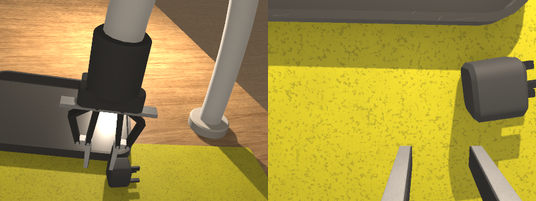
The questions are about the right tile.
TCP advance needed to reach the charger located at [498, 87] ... 2.0 cm.
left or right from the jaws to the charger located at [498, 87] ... Right.
